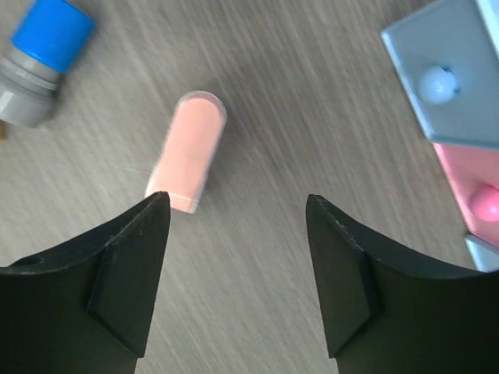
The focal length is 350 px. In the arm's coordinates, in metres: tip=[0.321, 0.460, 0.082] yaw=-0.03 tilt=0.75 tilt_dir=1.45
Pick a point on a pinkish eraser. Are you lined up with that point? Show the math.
Pinkish eraser: at (180, 174)
Going straight down, the gripper lands at: (229, 177)
Gap right in the image ≈ -0.026 m
Gap up in the image ≈ 0.007 m
Image right, in the arm's axes = (cos(yaw), sin(yaw)) = (cos(-0.03), sin(-0.03)) = (1.000, -0.030)
Image up, in the arm's axes = (-sin(yaw), cos(yaw)) = (0.030, 1.000)
Move = gap right * image right + gap up * image up = -0.026 * (1.000, -0.030) + 0.007 * (0.030, 1.000) = (-0.026, 0.008) m
Target = tip + move = (0.321, 0.460) + (-0.026, 0.008) = (0.295, 0.468) m
Distance to move = sqrt((-0.026)^2 + 0.008^2) = 0.027 m
Lined up (within 0.02 m)? 0.027 >= 0.02, so no
